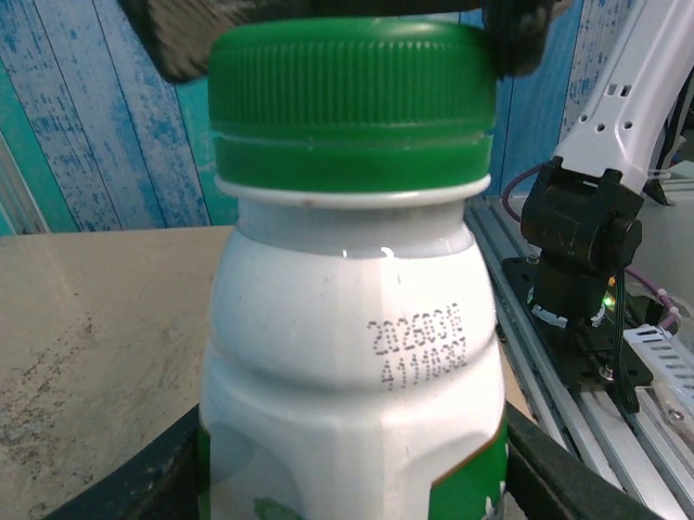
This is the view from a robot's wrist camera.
Does the spot at pixel (x=178, y=323) fall at a range of less than 100 cm from the camera? Yes or no?

Yes.

Does the white bottle @ (x=347, y=368) fall at a range of less than 3.5 cm from the camera? Yes or no?

No.

Does the spot at pixel (x=141, y=320) fall at a range of less than 110 cm from the camera? Yes or no?

Yes.

Does the spot at pixel (x=315, y=402) fall at a range of less than 10 cm from the camera? Yes or no?

Yes.

Does the spot at pixel (x=406, y=250) fall at a range of less than 2 cm from the camera? Yes or no?

No.

Does the spot at pixel (x=195, y=208) fall at a range of less than 200 cm from the camera? Yes or no?

Yes.

